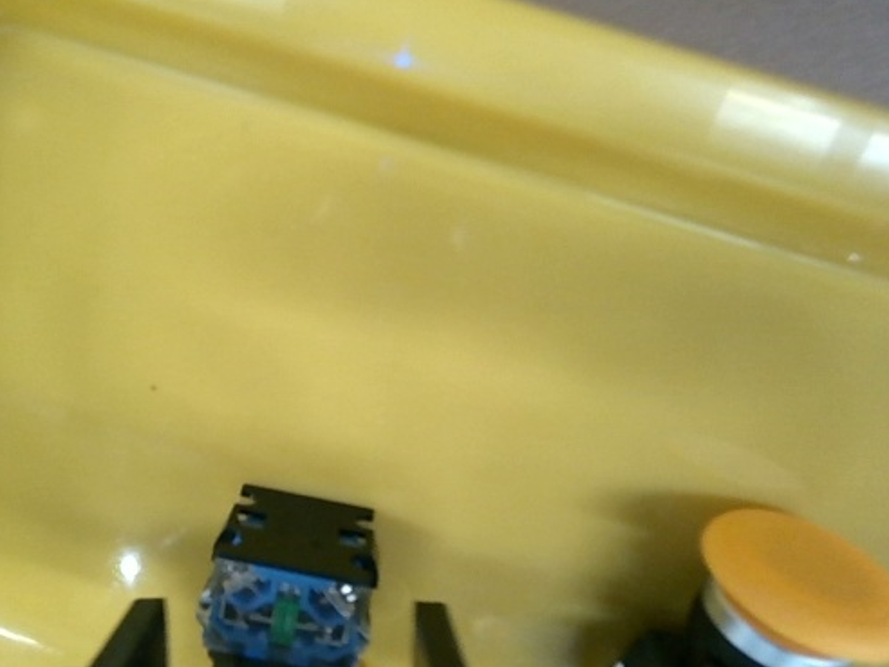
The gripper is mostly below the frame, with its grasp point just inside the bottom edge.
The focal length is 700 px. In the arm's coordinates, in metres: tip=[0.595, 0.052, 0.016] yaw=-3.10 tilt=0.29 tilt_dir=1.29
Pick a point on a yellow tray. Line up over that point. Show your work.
Yellow tray: at (141, 230)
Going straight down, the gripper lands at: (294, 636)
Gap right in the image ≈ -0.031 m
Gap up in the image ≈ 0.091 m
Image right, in the arm's axes = (cos(yaw), sin(yaw)) = (cos(-3.10), sin(-3.10)) = (-0.999, -0.042)
Image up, in the arm's axes = (-sin(yaw), cos(yaw)) = (0.042, -0.999)
Move = gap right × image right + gap up × image up = -0.031 × (-0.999, -0.042) + 0.091 × (0.042, -0.999) = (0.035, -0.090) m
New position = tip + move = (0.595, 0.052) + (0.035, -0.090) = (0.630, -0.038) m
Distance to move = √(0.035² + (-0.090)²) = 0.097 m
Lined up before the move (within 0.02 m)? 0.097 ≥ 0.02, so no
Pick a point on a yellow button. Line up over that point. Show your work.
Yellow button: at (808, 588)
Going straight down, the gripper lands at: (294, 636)
Gap right in the image ≈ 0.107 m
Gap up in the image ≈ 0.025 m
Image right, in the arm's axes = (cos(yaw), sin(yaw)) = (cos(-3.10), sin(-3.10)) = (-0.999, -0.042)
Image up, in the arm's axes = (-sin(yaw), cos(yaw)) = (0.042, -0.999)
Move = gap right × image right + gap up × image up = 0.107 × (-0.999, -0.042) + 0.025 × (0.042, -0.999) = (-0.106, -0.029) m
New position = tip + move = (0.595, 0.052) + (-0.106, -0.029) = (0.489, 0.023) m
Distance to move = √((-0.106)² + (-0.029)²) = 0.110 m
Lined up before the move (within 0.02 m)? 0.110 ≥ 0.02, so no
